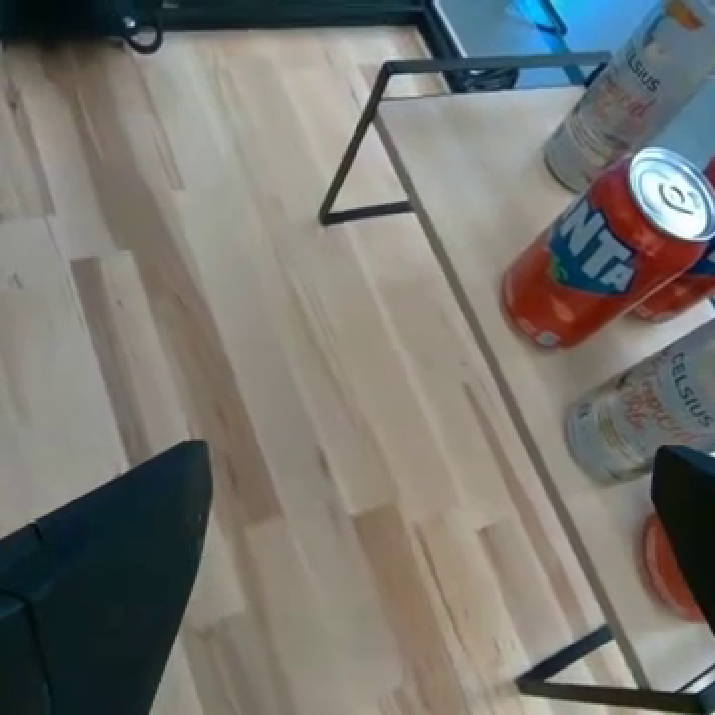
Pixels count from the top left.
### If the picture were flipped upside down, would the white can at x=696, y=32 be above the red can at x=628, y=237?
no

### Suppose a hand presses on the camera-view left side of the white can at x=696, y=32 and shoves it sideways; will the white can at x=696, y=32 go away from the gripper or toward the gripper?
away from the gripper

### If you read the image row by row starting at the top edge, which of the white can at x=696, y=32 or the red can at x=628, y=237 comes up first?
the white can

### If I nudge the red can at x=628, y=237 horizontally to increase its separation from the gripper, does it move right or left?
right

